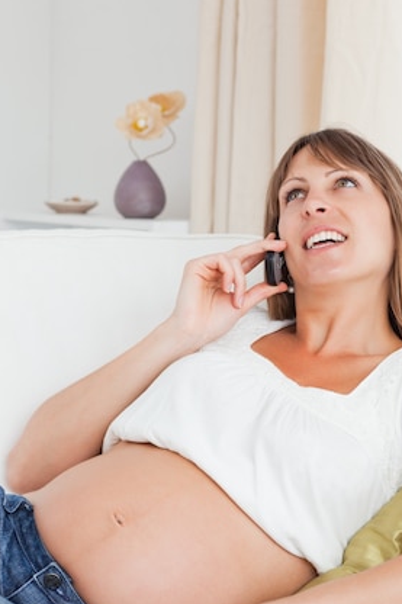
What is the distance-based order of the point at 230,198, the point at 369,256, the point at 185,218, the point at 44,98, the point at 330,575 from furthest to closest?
1. the point at 44,98
2. the point at 185,218
3. the point at 230,198
4. the point at 369,256
5. the point at 330,575

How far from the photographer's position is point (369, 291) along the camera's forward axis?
1.66 m

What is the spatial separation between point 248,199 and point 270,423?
5.29 ft

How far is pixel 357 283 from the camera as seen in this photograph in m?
1.65

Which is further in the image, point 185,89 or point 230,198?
point 185,89

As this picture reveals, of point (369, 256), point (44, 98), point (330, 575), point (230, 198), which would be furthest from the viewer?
point (44, 98)

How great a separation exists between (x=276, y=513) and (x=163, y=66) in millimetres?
2790

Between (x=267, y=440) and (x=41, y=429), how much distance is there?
37 cm

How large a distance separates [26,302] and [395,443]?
2.06 feet

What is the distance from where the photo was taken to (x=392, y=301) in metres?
1.67

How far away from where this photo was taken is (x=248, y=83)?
302 centimetres

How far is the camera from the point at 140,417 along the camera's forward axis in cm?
156

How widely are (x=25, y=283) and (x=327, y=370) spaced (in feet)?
1.62

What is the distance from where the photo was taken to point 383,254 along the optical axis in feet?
5.41

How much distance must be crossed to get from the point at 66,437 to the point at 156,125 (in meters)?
1.85

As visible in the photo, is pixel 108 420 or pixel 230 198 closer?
pixel 108 420

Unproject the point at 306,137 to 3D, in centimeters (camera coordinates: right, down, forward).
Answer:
(16, -25, 176)

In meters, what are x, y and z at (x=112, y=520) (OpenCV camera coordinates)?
(-0.11, 0.26, 1.42)

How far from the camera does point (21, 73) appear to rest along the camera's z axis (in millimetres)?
4478

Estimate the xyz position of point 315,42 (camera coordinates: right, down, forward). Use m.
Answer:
(0.28, -0.62, 2.84)

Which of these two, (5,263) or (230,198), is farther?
(230,198)

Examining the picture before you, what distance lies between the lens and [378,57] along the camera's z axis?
8.34 ft

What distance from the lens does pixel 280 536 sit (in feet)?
4.65
